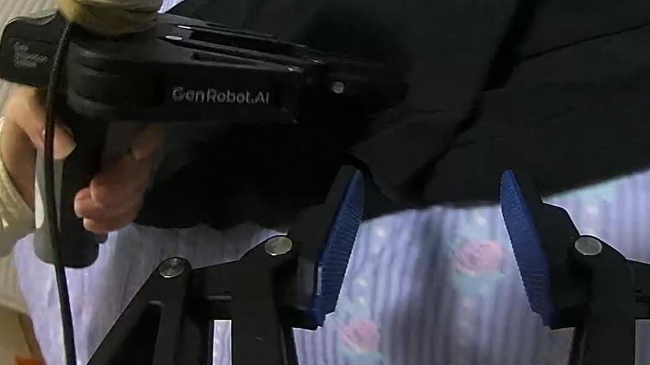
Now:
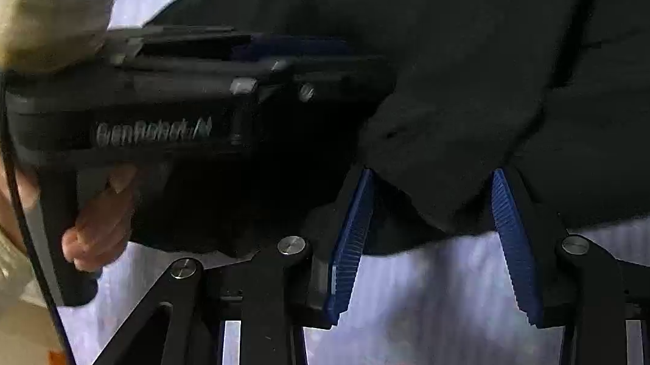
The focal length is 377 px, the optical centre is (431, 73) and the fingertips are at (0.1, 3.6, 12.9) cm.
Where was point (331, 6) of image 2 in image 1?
[309, 23]
